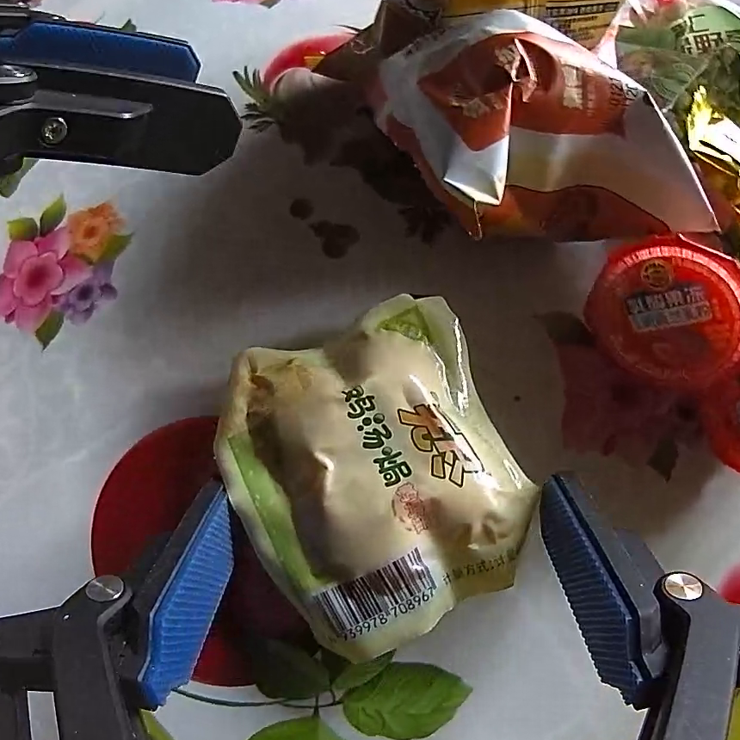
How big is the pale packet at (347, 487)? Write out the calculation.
Physical size ≈ 6.1 cm
Edge pixels: (247, 535), (490, 420)
Size in the image = √((490 - 247)² + (535 - 420)²) = 269 px
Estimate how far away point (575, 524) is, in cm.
9.4
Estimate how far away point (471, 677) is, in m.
0.108
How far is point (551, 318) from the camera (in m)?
0.149
